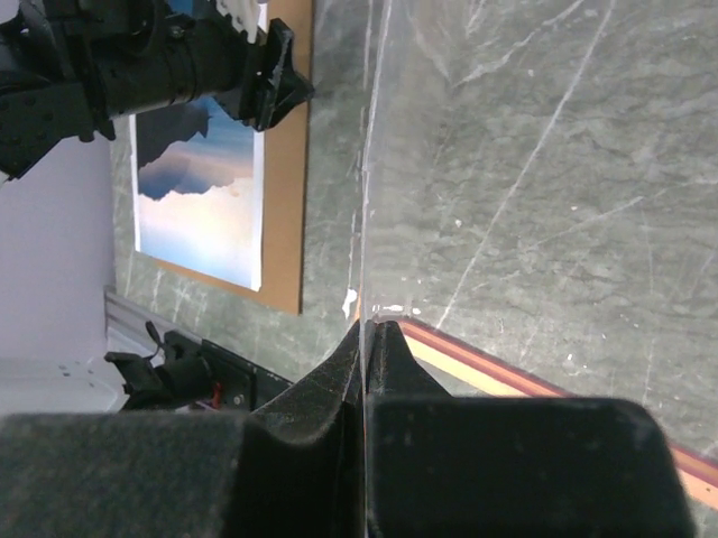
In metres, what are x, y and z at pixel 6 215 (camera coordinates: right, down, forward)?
(-0.496, -0.075, 0.722)

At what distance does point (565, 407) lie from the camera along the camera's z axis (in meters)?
0.033

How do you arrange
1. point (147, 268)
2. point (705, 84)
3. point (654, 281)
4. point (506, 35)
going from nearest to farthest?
point (705, 84)
point (654, 281)
point (506, 35)
point (147, 268)

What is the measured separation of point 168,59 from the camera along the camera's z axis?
36.4 cm

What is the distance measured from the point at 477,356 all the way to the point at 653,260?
0.164m

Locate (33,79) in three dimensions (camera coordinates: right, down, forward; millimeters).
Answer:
(-201, -118, 314)

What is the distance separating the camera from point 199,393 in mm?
662

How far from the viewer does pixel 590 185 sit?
0.342m

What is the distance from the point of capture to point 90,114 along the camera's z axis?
1.124ft

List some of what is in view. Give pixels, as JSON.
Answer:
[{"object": "clear pane", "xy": [373, 203]}]

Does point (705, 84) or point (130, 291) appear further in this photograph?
point (130, 291)

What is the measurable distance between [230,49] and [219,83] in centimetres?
2.8

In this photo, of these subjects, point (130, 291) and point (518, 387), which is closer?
point (518, 387)

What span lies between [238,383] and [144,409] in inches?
4.39

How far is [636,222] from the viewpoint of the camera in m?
0.326

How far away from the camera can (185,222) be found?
2.222 ft

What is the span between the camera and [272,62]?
0.398 metres

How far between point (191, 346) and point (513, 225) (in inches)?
19.79
